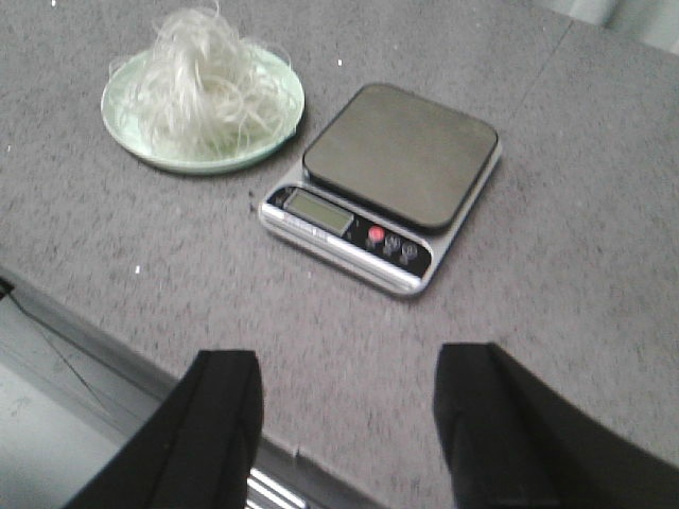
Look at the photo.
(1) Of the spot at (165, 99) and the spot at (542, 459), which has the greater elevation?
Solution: the spot at (542, 459)
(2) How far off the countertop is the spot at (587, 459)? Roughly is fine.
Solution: approximately 0.27 m
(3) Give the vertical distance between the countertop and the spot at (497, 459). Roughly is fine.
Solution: approximately 0.26 m
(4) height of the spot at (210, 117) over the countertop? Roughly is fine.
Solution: approximately 0.05 m
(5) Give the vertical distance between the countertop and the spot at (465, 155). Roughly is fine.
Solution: approximately 0.04 m
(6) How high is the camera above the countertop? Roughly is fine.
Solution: approximately 0.34 m
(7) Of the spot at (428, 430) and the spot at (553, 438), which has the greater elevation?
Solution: the spot at (553, 438)
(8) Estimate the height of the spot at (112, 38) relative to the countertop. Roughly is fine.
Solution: approximately 0.00 m
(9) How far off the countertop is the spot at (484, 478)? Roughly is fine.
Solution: approximately 0.26 m
